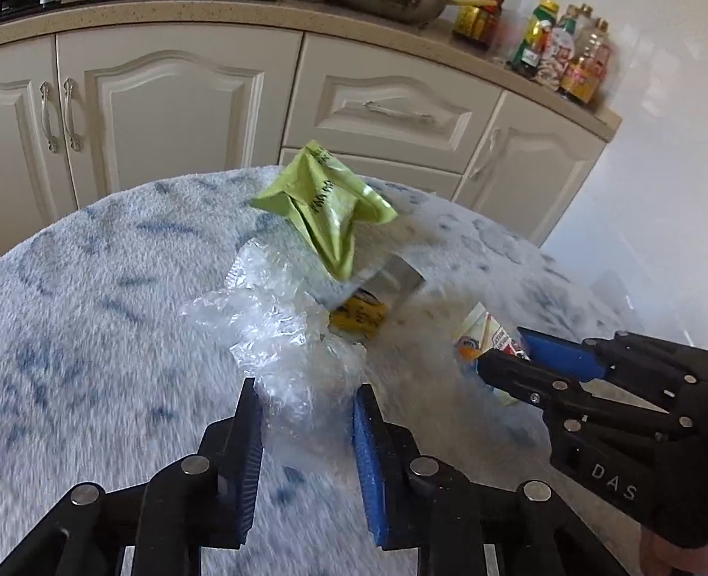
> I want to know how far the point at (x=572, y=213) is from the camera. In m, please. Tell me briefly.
Looks like 0.925 m.
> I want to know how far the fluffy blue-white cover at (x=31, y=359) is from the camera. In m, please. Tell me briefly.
Looks like 0.094 m.
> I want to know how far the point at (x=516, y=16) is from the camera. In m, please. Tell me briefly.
Looks like 0.796 m.
